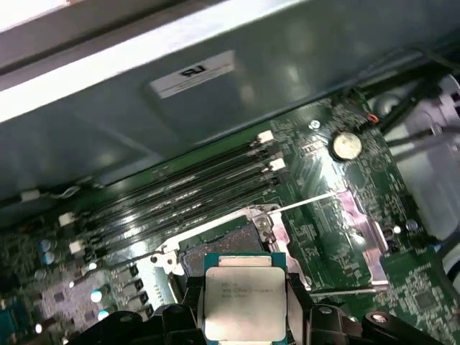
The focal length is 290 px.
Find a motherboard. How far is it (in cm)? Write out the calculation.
Pixel: (302, 187)
Endpoints: (25, 221), (420, 221)
Apparent size = 420 - 25 = 395 px
Actual size ~ 29.2 cm
Distance from the camera = focal length * actual size / apparent size = 290 * 29.2 / 395 = 21.4 cm
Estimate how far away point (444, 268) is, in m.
0.214
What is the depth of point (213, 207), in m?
0.206
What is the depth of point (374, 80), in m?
0.227
